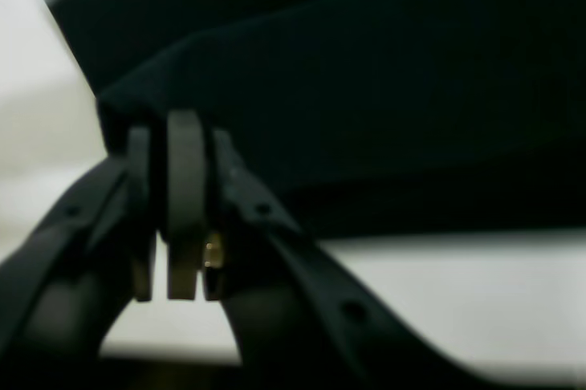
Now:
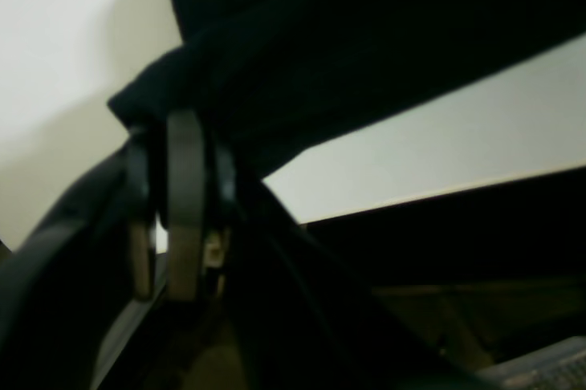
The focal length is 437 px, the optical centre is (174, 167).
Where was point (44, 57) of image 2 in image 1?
hidden
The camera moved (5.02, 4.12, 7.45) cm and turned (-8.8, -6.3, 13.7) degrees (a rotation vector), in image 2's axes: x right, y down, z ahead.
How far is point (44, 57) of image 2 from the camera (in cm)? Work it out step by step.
Match in image 1: hidden, so can't triangulate
Depth ≈ 25.1 cm
